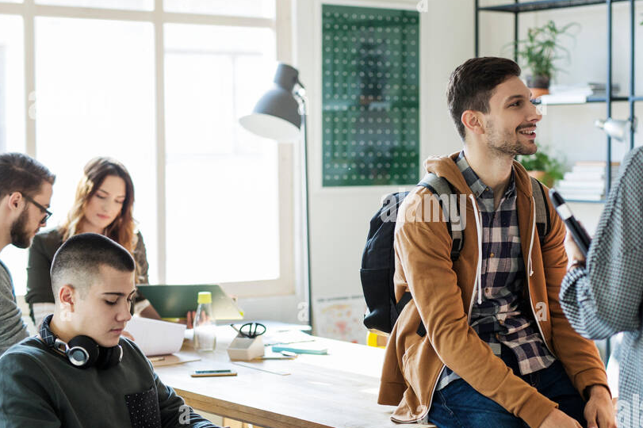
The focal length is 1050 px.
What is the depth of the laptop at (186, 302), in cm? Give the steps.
Endpoints: (138, 286), (243, 319)
Real size ≈ 39.6 cm
Size in the image = √((243 − 138)² + (319 − 286)²) = 110 px
Depth = focal length × real size ÷ size in the image = 1050 × 39.6 ÷ 110 = 378.0 cm
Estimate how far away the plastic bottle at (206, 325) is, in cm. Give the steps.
Endpoints: (204, 291), (204, 351)
Real size ≈ 21.2 cm
Size in the image = 351 − 291 = 60 px
Depth = focal length × real size ÷ size in the image = 1050 × 21.2 ÷ 60 = 371.0 cm
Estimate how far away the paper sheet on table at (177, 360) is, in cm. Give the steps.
Endpoints: (152, 363), (199, 356)
Real size ≈ 15.5 cm
Size in the image = √((199 − 152)² + (363 − 356)²) = 48 px
Depth = focal length × real size ÷ size in the image = 1050 × 15.5 ÷ 48 = 339.1 cm
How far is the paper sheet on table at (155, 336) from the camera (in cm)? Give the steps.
Endpoints: (125, 329), (184, 339)
Real size ≈ 19.5 cm
Size in the image = √((184 − 125)² + (339 − 329)²) = 60 px
Depth = focal length × real size ÷ size in the image = 1050 × 19.5 ÷ 60 = 341.2 cm
